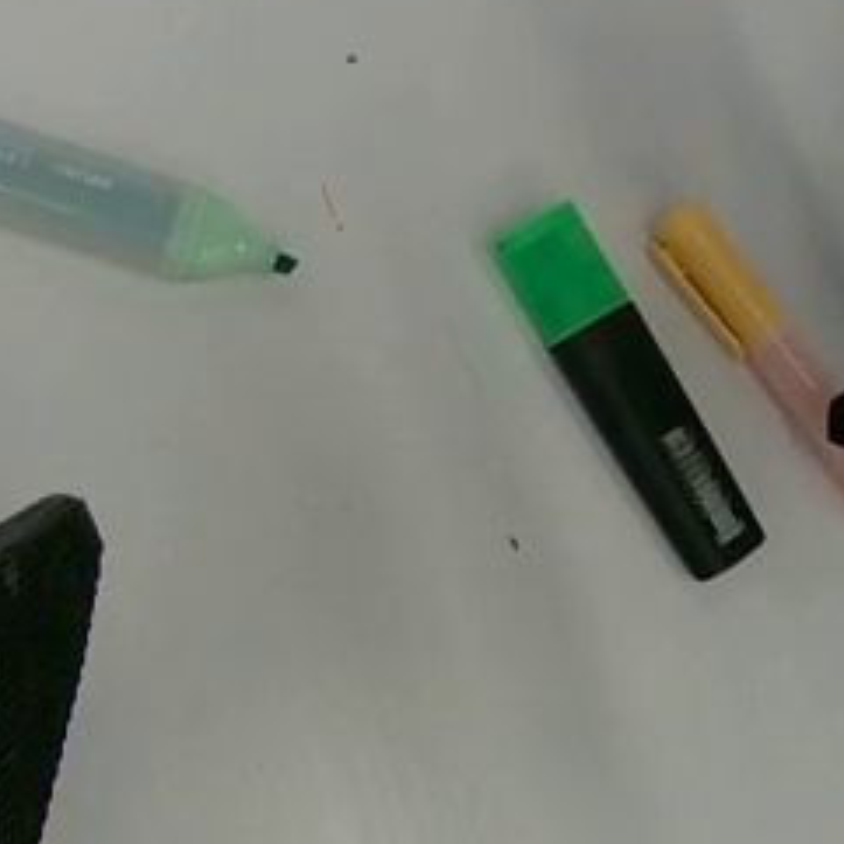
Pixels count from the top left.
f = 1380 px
If the black pen at (x=646, y=418) and the pale green pen at (x=50, y=183) traded places, would the pale green pen at (x=50, y=183) end up to the left or right of the black pen at (x=646, y=418)?
Right

Sweeping your gaze from the left side of the picture, which of the black pen at (x=646, y=418) or the pale green pen at (x=50, y=183) would you notice earlier?
The pale green pen

Using the usual image convention with the origin at the top-left corner, which has a smaller row index: the pale green pen at (x=50, y=183) or the black pen at (x=646, y=418)?
The pale green pen

